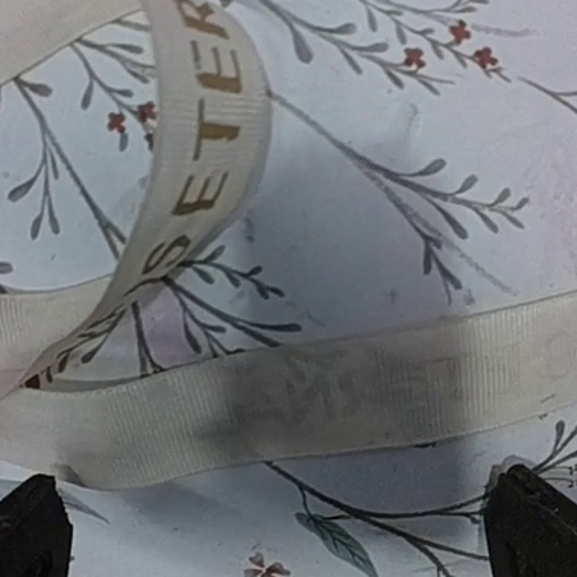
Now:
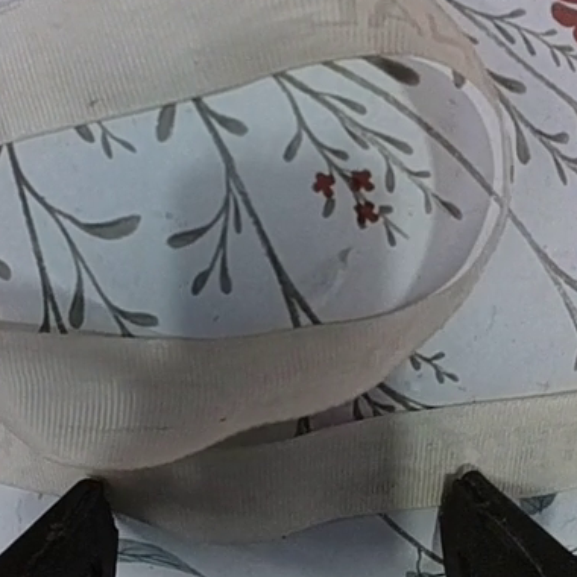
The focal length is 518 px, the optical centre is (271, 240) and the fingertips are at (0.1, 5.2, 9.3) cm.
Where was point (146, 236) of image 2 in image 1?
out of view
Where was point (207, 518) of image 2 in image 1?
[85, 464]
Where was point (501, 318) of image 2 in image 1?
[316, 223]
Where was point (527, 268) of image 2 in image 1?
[332, 166]
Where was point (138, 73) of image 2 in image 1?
out of view
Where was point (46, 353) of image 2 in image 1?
out of view
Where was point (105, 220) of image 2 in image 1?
out of view
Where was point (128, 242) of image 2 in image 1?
out of view
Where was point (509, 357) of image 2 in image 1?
[337, 265]
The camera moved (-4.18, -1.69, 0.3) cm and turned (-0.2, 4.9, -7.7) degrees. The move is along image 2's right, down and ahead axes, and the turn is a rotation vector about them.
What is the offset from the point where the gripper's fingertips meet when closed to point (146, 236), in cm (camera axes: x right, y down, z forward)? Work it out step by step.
In image 1: out of view, so can't triangulate
Depth by eye ~ 8.7 cm
Right of the camera = (x - centre x) * depth / focal length = (146 - 271) * 8.7 / 518 = -2.1 cm
Down from the camera = (y - centre y) * depth / focal length = (236 - 240) * 8.7 / 518 = -0.1 cm
From the fingertips = (right, down, depth) - fingertips = (-2.1, -0.1, 8.7) - (0.1, 5.2, 9.3) = (-2.2, -5.3, -0.6) cm
Between the fingers? no
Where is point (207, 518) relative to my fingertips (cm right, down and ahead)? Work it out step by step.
In image 1: (85, 464)
Lens distortion: too large to triangulate
Depth by eye ~ 9.6 cm
Right of the camera ~ -1.3 cm
Down from the camera ~ 5.7 cm
From the fingertips = (right, down, depth) - fingertips = (-1.3, 5.7, 9.6) - (0.1, 5.2, 9.3) = (-1.4, 0.5, 0.3) cm
Between the fingers? yes
